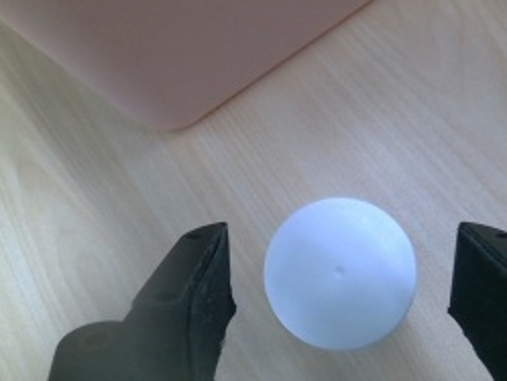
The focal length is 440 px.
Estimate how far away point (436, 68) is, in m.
0.178
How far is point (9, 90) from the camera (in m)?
0.197
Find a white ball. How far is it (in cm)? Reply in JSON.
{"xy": [341, 267], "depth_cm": 11.6}
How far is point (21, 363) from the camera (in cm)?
17.6
